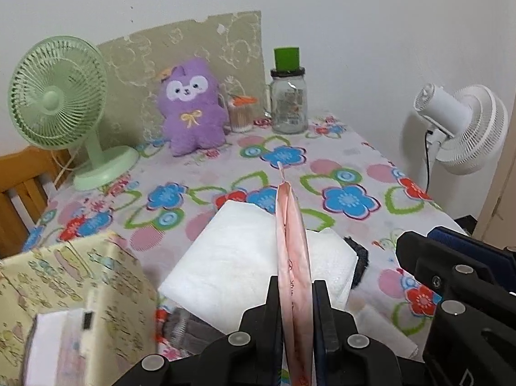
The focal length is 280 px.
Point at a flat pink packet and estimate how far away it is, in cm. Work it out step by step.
Pixel: (292, 260)
Opposite edges: (279, 291), (311, 288)
Span in the image = √((311 − 279)² + (291 − 288)²) = 32 px
Real span ≈ 1.2 cm
Distance = focal length × real span / span in the image = 280 × 1.2 / 32 = 10.5 cm
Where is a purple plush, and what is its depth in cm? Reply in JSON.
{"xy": [192, 106], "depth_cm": 51.2}
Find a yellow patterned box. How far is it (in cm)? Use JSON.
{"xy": [65, 292], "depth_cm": 21.5}
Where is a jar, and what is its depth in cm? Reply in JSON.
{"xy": [290, 97], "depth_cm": 54.1}
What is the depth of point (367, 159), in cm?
48.6
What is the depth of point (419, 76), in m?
0.740
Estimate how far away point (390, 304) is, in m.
0.255
